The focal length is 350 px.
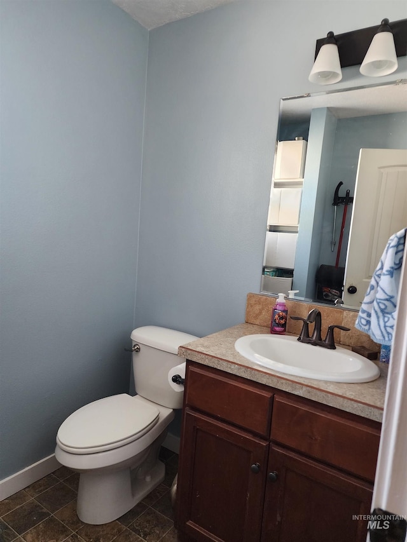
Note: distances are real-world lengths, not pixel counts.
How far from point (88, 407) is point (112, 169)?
49.0 inches

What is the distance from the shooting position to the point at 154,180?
2.09 m

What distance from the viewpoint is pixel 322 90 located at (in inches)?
61.0

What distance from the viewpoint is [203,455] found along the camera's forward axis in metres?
1.29

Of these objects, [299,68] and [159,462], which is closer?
[299,68]

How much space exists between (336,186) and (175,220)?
887 millimetres

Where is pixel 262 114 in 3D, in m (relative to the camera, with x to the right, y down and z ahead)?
(0.29, -0.75, 1.69)

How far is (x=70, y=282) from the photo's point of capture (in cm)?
181

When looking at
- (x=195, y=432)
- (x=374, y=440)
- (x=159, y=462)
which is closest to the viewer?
(x=374, y=440)

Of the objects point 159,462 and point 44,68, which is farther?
point 159,462

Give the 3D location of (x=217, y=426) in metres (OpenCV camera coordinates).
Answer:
(0.05, 0.55, 1.25)

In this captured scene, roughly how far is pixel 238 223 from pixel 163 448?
4.61ft

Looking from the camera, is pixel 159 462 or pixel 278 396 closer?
pixel 278 396

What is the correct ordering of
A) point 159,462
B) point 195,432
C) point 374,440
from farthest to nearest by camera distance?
point 159,462 > point 195,432 > point 374,440

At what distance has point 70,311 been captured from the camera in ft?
6.01

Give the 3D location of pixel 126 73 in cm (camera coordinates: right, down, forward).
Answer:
(-43, -110, 196)

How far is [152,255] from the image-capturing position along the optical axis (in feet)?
6.97

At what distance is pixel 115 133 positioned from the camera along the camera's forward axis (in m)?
1.95

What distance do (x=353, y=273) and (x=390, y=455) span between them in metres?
0.83

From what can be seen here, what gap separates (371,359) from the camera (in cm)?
134

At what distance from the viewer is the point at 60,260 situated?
1.75 metres

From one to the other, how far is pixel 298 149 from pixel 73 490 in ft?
6.38

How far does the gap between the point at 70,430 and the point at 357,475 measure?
1107 millimetres
